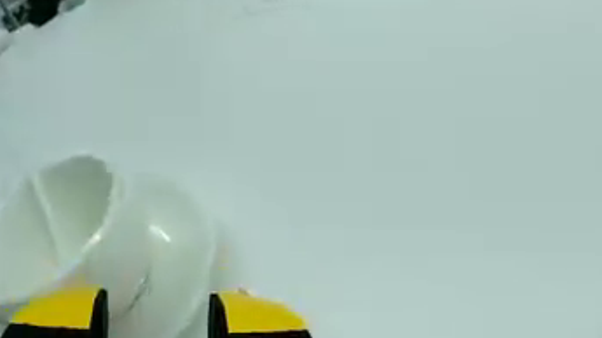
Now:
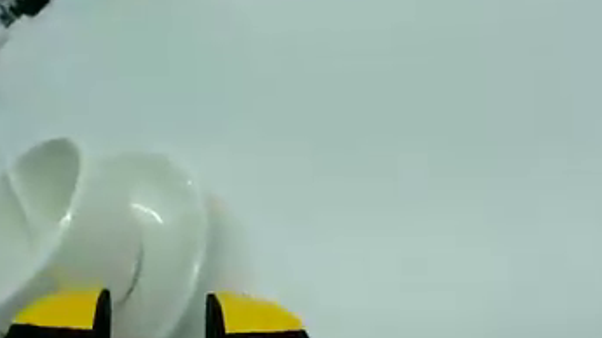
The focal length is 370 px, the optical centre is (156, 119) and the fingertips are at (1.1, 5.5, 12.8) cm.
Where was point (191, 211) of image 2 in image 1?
[200, 235]
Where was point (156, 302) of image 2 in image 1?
[159, 313]
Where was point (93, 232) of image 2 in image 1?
[113, 251]
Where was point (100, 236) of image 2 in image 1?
[119, 254]
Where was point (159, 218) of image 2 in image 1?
[168, 238]
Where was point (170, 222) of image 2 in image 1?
[179, 242]
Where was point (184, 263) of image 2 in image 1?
[188, 281]
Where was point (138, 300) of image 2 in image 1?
[142, 310]
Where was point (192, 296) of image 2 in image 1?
[194, 311]
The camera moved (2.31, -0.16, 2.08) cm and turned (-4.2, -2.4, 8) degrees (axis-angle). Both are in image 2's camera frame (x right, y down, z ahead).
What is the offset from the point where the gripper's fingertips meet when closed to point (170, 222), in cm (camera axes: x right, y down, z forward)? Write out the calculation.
Match in image 1: (179, 242)
Lens distortion: small
With the camera's turn undone = (179, 242) rotated by (4.2, 2.4, -8) degrees = (209, 208)
Parallax in x = 209 - 170 = 39 px
Pixels from centre = 209 - 156 = 53 px
Depth = (focal length * move right - pixels from centre * move ahead) / parallax = (370 * 2.31 - 53 * 2.08) / 39 = (854.7 - 110.24) / 39 = 744.46 / 39 = 19.1 cm
Right of the camera: about 0.7 cm
Down from the camera: about 5.5 cm
From the fingertips = (right, down, depth) - fingertips = (0.7, 5.5, 19.1) - (1.1, 5.5, 12.8) = (-0.4, 0.0, 6.3) cm
Between the fingers? no
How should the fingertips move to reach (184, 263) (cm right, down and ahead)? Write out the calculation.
Match in image 1: (188, 281)
Lens distortion: too large to triangulate
Depth by eye: about 15.5 cm
Right of the camera: about 1.2 cm
Down from the camera: about 6.4 cm
From the fingertips = (right, down, depth) - fingertips = (1.2, 6.4, 15.5) - (1.1, 5.5, 12.8) = (0.1, 0.9, 2.7) cm
Between the fingers? no
